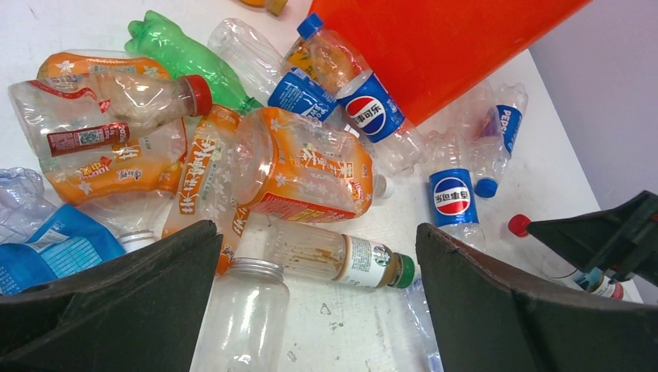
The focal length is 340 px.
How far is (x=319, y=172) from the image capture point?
339mm

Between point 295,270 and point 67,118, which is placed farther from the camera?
point 295,270

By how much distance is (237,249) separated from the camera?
1.184 ft

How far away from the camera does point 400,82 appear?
44.2 centimetres

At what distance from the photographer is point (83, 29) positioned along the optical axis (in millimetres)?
377

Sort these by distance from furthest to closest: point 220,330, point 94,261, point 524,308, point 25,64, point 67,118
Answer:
point 25,64, point 220,330, point 94,261, point 67,118, point 524,308

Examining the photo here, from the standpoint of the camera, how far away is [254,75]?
39.6cm

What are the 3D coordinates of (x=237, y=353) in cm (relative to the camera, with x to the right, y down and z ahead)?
(-8.3, 15.1, 30.9)

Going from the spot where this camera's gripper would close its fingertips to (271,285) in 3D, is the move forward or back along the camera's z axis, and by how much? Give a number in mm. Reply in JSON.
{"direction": "forward", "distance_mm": 156}

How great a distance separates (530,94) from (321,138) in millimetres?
580

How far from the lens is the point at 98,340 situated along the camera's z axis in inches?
2.80

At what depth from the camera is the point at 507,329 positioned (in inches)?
2.88

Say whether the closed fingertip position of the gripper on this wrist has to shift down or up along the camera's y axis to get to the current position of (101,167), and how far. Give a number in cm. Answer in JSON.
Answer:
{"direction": "up", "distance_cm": 3.6}

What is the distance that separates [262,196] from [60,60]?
211 mm

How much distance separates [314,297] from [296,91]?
23.8 centimetres

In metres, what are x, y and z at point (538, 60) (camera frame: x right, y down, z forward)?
(0.519, -0.320, 0.817)

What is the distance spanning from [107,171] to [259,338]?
0.20 meters

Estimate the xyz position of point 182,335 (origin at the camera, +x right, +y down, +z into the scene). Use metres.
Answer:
(-0.049, 0.049, 0.112)

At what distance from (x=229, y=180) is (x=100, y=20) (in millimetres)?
255

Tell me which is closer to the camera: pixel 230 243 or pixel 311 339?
pixel 230 243

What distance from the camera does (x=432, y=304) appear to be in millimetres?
126

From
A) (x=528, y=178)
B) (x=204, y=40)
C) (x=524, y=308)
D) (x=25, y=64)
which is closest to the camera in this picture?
(x=524, y=308)

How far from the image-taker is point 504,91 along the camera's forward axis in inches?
23.60

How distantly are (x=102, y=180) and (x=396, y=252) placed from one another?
0.34 meters

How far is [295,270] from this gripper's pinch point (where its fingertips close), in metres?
0.20

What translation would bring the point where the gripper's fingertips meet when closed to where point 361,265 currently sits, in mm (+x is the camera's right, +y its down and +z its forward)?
(41, 63, 206)

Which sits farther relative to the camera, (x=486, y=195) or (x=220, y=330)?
(x=486, y=195)
